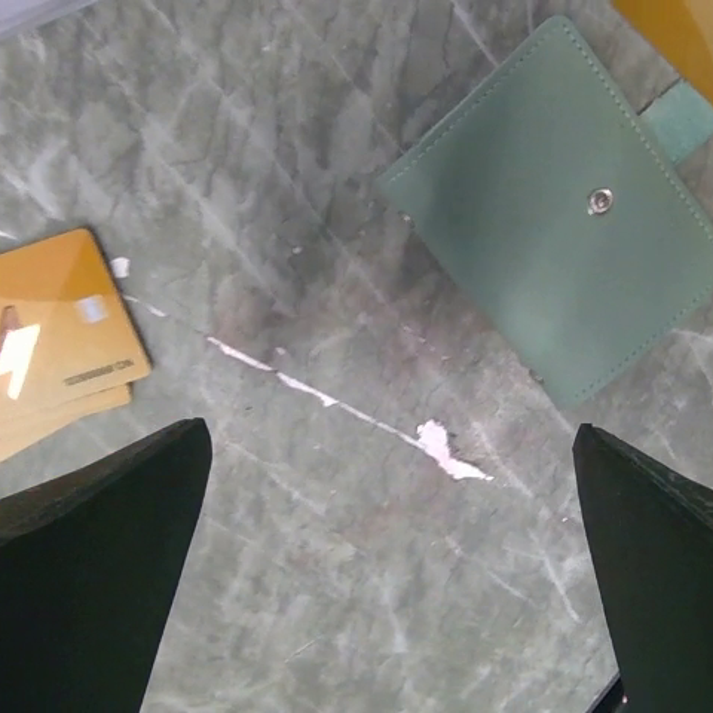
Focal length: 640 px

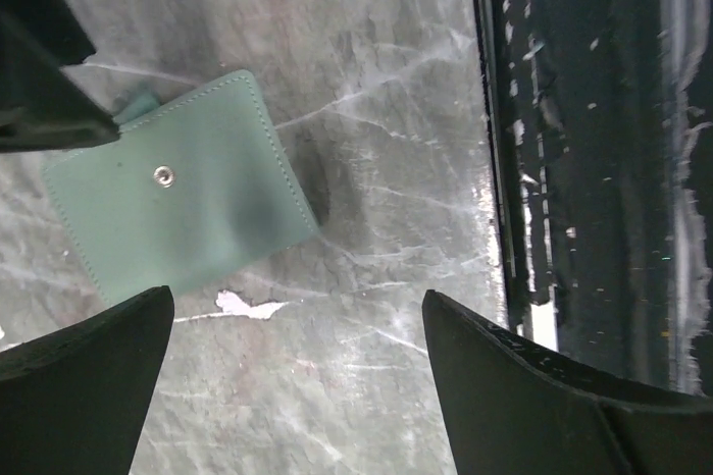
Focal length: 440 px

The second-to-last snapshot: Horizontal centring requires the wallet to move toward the left.
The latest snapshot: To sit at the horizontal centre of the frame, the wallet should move right.
